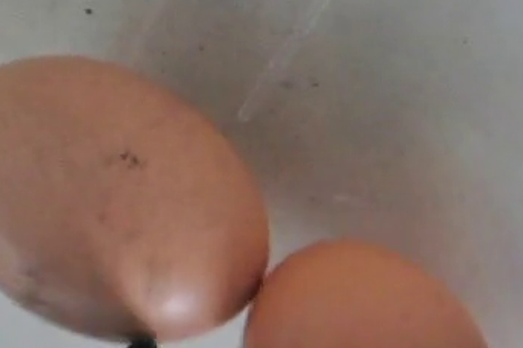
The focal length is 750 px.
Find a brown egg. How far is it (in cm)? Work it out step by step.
Position in the image: (96, 198)
Edge pixels: (41, 314), (161, 88)
Size in pixels = √((161 - 41)² + (314 - 88)²) = 256 px
True size ≈ 4.0 cm
Depth = focal length × true size / size in pixels = 750 × 4.0 / 256 = 11.7 cm
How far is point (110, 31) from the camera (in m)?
0.146
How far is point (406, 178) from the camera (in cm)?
14.0
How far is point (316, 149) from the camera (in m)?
0.143
